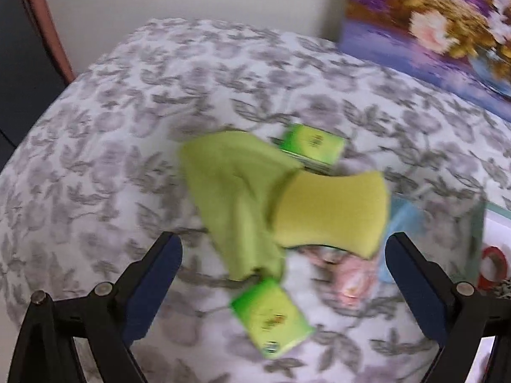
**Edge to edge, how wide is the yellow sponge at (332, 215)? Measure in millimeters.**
62 millimeters

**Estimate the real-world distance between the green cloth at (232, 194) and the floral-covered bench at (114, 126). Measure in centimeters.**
24 centimeters

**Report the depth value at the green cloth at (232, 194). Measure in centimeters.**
27 centimeters

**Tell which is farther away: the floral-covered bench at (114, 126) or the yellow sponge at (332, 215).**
the floral-covered bench

